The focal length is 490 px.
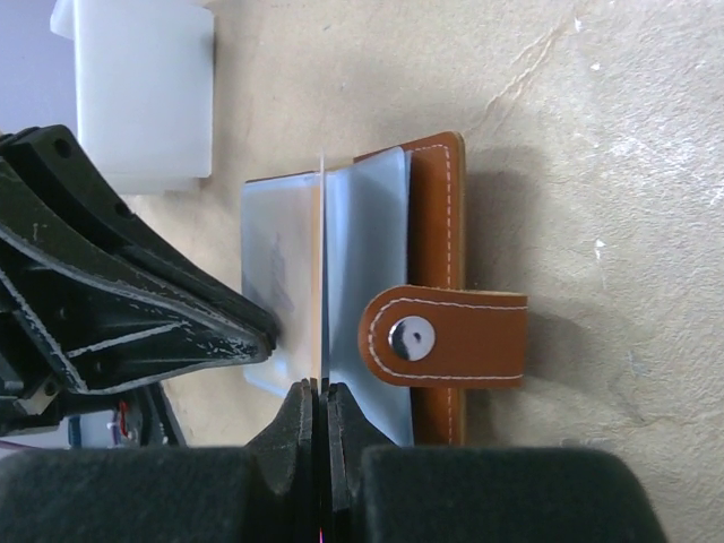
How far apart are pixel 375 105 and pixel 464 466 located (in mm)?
165

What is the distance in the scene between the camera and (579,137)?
0.12m

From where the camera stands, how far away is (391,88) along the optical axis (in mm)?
173

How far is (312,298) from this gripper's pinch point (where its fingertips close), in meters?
0.04

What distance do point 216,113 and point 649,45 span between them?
25.5 cm

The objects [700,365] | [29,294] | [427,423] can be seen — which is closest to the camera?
[700,365]

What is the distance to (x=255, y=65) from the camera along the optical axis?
25.9 centimetres

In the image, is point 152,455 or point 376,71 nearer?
point 152,455

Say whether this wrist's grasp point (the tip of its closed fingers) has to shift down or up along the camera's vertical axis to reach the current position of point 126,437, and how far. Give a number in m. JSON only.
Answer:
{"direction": "down", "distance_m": 0.149}

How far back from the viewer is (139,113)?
0.27 metres

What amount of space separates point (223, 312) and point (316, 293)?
0.147 feet

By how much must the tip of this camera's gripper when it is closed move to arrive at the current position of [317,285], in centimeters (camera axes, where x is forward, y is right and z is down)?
(2.5, -0.4, -2.3)

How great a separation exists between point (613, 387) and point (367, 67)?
13.5 centimetres

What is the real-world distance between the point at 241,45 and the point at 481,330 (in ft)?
0.77

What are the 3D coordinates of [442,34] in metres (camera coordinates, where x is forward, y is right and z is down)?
(0.154, 0.025, -0.073)

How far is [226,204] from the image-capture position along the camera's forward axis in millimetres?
298

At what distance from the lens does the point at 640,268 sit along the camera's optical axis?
11.1 cm

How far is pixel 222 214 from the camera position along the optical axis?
30.3 cm

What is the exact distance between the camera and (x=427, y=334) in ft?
0.36

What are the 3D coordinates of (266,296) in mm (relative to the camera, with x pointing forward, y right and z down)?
(209, -41, 11)

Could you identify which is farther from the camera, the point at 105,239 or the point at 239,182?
the point at 239,182

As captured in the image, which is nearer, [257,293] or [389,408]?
[389,408]

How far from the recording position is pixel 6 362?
7.03 inches

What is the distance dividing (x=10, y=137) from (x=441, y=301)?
0.584 ft

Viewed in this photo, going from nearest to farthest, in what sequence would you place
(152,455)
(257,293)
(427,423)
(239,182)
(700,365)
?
(152,455) < (700,365) < (427,423) < (257,293) < (239,182)

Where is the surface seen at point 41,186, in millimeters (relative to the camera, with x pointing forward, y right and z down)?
(179, -123, -33)

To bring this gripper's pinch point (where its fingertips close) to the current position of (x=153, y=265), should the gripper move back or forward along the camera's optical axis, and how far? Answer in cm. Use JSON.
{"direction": "forward", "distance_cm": 4.3}
